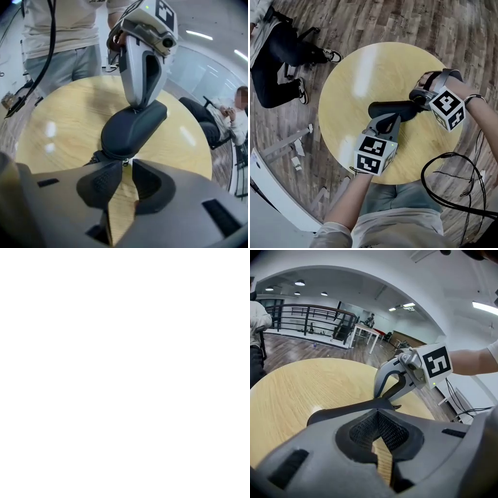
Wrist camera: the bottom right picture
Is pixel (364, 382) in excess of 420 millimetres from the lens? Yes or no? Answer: no
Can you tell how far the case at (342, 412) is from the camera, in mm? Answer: 106
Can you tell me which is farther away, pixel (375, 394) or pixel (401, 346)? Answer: pixel (401, 346)
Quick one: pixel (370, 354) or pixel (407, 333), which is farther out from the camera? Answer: pixel (407, 333)
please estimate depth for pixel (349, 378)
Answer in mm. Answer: 225
